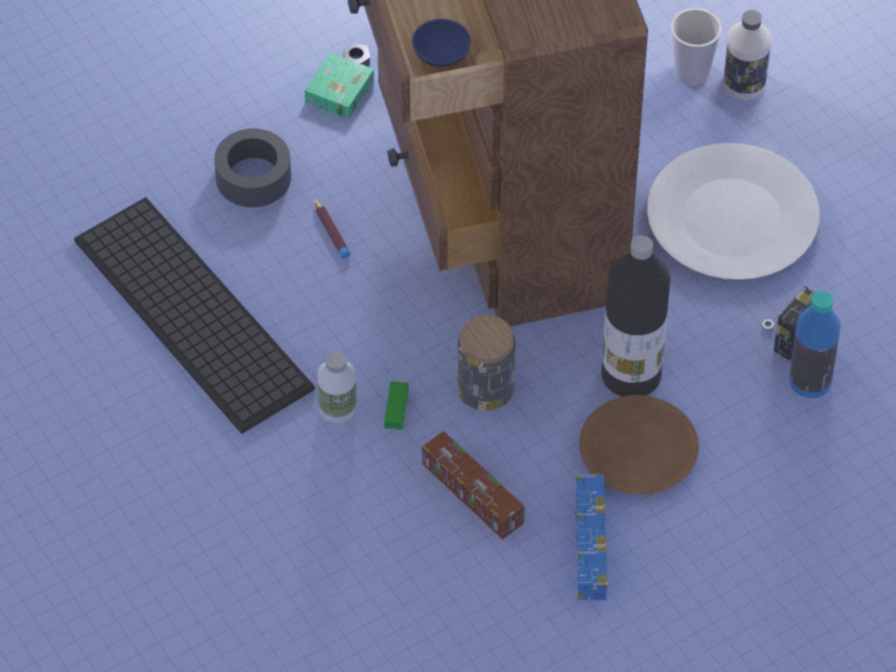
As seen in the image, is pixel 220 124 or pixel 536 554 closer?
pixel 536 554

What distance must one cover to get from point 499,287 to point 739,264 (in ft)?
1.25

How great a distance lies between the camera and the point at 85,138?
5408mm

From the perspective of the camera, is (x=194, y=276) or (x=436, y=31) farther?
(x=194, y=276)

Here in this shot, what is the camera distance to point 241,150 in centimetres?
536.5

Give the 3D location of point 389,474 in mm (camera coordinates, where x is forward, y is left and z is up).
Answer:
(5051, 83, -198)

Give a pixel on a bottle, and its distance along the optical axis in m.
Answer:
(747, 57), 5.377 m

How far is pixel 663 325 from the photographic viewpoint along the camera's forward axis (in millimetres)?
5023

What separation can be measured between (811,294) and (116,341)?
3.329ft

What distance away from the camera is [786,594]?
4.94 metres

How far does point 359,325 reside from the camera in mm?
5205

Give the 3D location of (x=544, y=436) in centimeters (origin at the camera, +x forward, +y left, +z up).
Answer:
(509.1, -13.9, -14.4)

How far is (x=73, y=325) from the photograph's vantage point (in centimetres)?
520.2

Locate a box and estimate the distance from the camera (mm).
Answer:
(591, 537), 4940 mm

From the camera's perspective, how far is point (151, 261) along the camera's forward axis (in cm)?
525.1

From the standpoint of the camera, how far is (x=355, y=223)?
5.32m

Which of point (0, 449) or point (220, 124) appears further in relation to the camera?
point (220, 124)

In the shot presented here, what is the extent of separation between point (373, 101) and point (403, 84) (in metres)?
0.72

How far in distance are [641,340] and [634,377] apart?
90 millimetres
